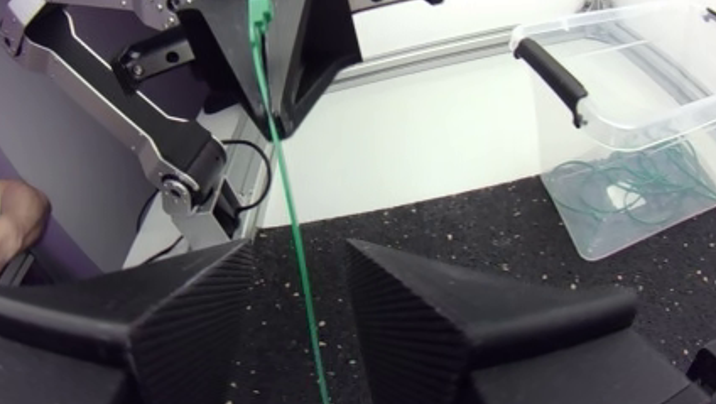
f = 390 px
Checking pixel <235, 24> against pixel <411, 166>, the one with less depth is pixel <235, 24>.
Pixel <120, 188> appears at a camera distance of 145.5 cm.
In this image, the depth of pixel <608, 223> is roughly 31.9 cm.
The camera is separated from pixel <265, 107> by 9.7 cm.
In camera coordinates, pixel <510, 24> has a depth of 67.3 cm.
